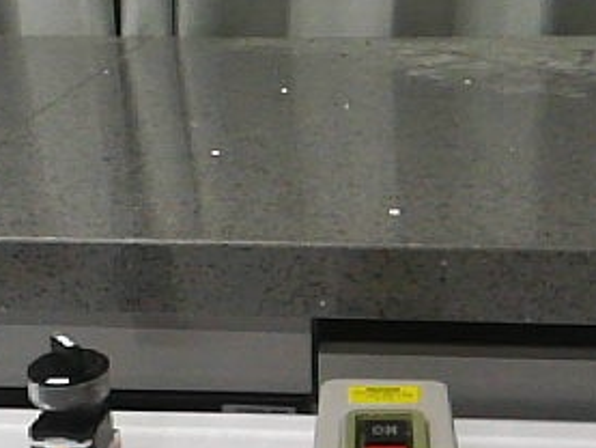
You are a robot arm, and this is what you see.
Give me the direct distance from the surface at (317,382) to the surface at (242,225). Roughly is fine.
4 in
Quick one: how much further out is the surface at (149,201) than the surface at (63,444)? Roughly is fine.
5 in
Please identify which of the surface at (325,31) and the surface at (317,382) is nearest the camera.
The surface at (317,382)
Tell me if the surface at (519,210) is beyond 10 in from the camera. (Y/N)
Y
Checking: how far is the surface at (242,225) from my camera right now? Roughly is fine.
21 in
